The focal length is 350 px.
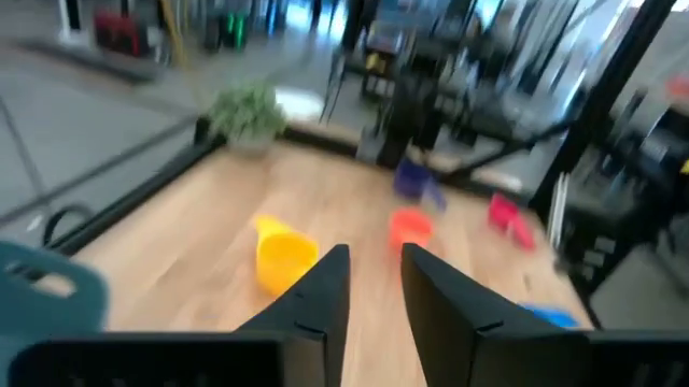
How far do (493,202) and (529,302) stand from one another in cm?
27.1

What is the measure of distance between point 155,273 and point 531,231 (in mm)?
695

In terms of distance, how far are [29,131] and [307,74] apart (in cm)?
304.1

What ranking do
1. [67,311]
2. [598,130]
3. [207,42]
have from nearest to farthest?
[67,311]
[598,130]
[207,42]

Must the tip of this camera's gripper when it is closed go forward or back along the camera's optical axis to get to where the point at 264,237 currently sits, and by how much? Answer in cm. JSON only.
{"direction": "forward", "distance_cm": 36.0}

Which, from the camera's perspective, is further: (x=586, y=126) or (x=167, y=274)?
(x=586, y=126)

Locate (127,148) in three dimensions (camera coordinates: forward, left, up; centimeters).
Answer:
(222.0, 140.8, 30.8)

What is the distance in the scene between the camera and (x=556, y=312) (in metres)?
0.485

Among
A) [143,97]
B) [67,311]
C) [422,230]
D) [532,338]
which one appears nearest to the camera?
[532,338]

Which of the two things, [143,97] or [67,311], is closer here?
[67,311]

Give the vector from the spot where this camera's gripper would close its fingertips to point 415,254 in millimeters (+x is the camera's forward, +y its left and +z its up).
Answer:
(-17, -8, 4)

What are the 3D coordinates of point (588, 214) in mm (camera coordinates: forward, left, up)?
(816, -571, -42)

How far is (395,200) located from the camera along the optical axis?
723mm

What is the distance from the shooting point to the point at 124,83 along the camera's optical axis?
309.3 cm

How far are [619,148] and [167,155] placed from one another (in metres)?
2.334

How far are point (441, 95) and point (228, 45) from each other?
4.764m

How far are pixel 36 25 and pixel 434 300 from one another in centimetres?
551.8

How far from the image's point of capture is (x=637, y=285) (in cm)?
200.5

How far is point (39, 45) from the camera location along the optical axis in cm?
340.9

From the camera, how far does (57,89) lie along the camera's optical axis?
269.6cm

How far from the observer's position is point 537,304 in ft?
1.771

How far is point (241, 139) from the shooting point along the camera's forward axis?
703 mm

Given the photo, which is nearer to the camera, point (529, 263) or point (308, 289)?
point (308, 289)

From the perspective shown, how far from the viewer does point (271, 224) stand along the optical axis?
0.498 meters

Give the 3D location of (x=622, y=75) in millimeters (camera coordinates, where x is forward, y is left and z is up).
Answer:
(644, -516, 226)

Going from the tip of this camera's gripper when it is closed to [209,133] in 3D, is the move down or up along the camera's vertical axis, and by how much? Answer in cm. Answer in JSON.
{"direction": "up", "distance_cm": 15.8}

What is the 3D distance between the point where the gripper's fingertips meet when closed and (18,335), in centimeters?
32.6
